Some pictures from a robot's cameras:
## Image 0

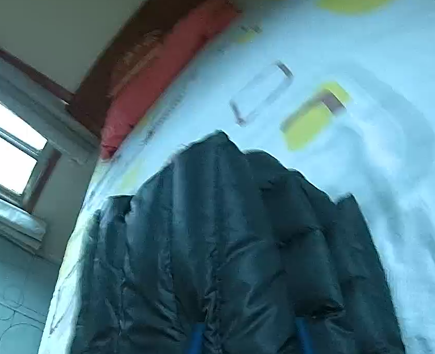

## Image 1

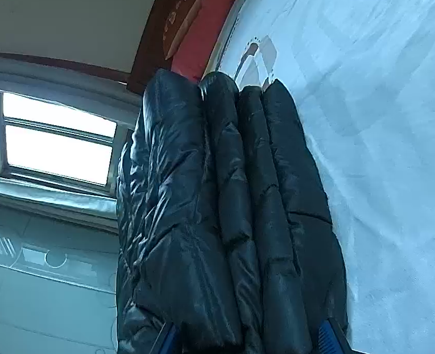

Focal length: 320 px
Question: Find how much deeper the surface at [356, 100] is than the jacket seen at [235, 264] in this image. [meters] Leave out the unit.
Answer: 0.046

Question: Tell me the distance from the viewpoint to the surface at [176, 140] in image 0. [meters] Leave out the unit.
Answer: 0.705

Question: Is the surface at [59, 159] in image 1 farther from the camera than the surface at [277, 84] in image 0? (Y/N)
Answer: Y

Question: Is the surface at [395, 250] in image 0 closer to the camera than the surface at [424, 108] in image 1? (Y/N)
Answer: N

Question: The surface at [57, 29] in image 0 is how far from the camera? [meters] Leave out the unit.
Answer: 1.648

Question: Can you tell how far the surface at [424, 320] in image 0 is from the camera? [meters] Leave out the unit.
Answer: 0.129

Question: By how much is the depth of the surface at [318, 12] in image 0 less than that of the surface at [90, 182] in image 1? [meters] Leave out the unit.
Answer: 2.200

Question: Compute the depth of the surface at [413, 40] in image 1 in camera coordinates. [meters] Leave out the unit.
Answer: 0.132

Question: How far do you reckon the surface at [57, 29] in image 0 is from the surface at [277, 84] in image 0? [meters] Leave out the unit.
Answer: 1.797

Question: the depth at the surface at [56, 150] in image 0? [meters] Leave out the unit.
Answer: 2.091

